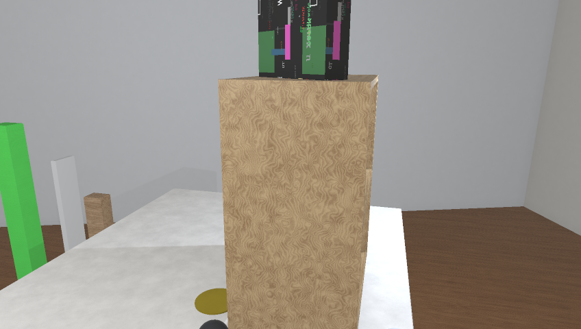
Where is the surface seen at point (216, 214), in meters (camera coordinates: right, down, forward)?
(-0.286, 0.196, 1.488)

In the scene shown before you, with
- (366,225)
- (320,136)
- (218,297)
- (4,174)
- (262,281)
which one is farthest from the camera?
(4,174)

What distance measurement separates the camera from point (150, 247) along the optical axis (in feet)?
4.003

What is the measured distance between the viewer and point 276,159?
711 millimetres

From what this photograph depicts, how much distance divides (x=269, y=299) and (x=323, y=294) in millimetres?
116

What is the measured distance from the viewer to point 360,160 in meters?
0.672

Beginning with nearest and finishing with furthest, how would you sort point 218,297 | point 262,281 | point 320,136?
point 320,136 → point 262,281 → point 218,297

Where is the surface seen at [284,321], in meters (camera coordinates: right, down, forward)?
(-0.012, 0.326, 0.795)

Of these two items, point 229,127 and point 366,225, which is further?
point 366,225

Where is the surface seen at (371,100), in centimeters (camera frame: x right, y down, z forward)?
(22.5, -17.7, 106.0)

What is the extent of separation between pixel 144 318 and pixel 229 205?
37.0cm

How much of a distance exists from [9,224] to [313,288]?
72.14 inches

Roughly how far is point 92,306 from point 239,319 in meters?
0.385

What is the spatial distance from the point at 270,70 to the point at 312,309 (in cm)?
50.1

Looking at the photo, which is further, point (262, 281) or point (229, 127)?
point (262, 281)

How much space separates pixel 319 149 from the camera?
0.686 metres

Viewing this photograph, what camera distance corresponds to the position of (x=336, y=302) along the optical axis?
0.754m

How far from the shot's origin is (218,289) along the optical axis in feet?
3.251

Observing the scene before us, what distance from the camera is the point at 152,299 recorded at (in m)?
0.953

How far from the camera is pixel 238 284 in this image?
31.52 inches

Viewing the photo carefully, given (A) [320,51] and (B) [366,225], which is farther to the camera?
(B) [366,225]

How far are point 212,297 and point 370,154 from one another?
22.65 inches

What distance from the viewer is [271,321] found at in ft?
2.635
